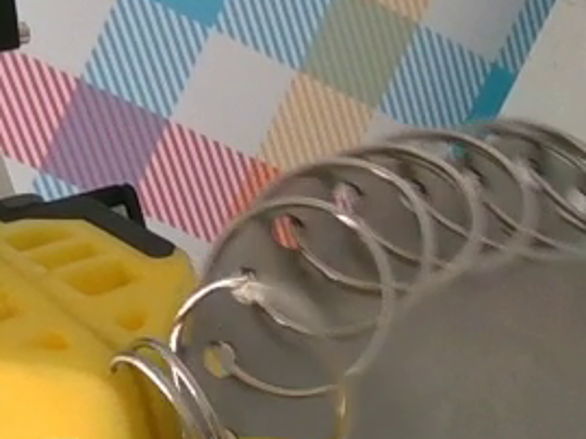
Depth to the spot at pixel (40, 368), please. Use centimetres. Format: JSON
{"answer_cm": 10.0}

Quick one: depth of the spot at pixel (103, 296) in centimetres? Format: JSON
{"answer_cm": 12.0}

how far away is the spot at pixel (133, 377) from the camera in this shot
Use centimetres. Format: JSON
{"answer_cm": 10.2}

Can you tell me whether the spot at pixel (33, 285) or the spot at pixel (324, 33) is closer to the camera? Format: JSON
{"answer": "spot at pixel (33, 285)"}

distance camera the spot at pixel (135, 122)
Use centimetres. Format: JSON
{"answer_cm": 73.4}

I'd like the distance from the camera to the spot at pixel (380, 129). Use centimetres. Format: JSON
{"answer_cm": 81.6}

